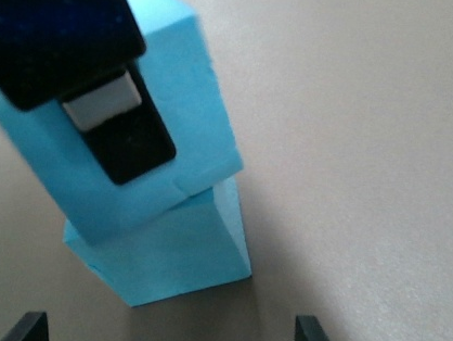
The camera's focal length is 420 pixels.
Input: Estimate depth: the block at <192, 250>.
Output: 173 mm
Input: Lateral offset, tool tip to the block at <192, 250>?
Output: 6 mm right
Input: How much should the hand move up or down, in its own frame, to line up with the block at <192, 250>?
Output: 26 mm up
